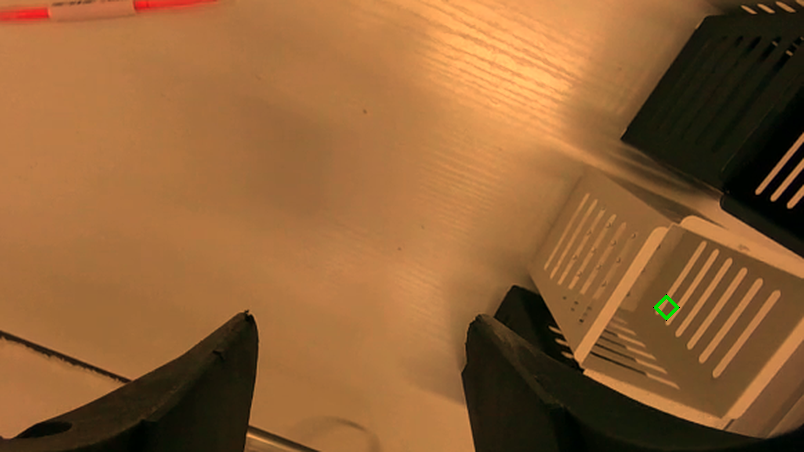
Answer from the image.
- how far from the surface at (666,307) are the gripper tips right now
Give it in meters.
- 0.244 m
